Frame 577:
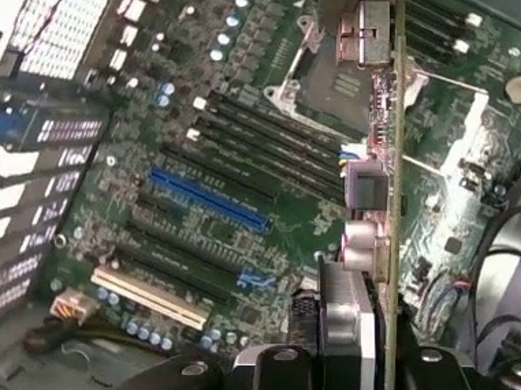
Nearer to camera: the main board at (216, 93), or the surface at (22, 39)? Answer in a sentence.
The surface at (22, 39) is closer to the camera.
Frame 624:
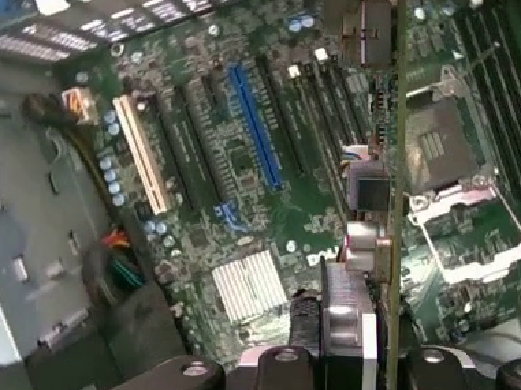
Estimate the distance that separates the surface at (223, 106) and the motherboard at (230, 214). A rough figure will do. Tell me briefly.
Looks like 0.08m.
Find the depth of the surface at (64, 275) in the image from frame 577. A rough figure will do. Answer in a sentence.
The surface at (64, 275) in the image from frame 577 sits about 0.41m away.
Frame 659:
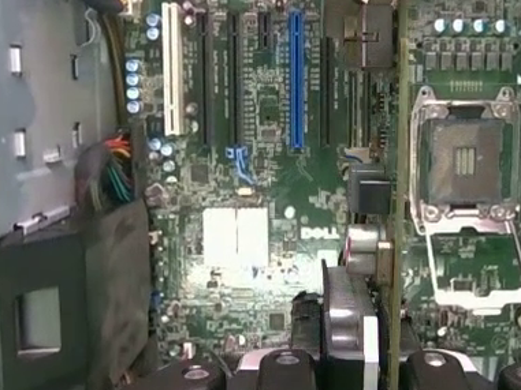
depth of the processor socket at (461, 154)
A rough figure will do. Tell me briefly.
About 0.36m.
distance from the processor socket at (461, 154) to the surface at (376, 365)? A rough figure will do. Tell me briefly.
approx 0.28m
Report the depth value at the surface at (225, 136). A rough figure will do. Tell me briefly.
Around 0.37m.
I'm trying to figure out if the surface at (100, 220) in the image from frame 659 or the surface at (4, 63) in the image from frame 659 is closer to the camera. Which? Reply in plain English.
The surface at (4, 63) in the image from frame 659, by the look of it.
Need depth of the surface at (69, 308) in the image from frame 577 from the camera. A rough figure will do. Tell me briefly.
0.39m or so.
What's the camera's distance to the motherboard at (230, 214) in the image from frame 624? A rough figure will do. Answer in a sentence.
The depth is 0.38m.
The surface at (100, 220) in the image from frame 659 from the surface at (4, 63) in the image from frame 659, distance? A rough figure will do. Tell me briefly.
0.09m
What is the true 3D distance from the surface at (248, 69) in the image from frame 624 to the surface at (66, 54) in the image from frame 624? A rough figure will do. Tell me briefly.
Looks like 0.12m.
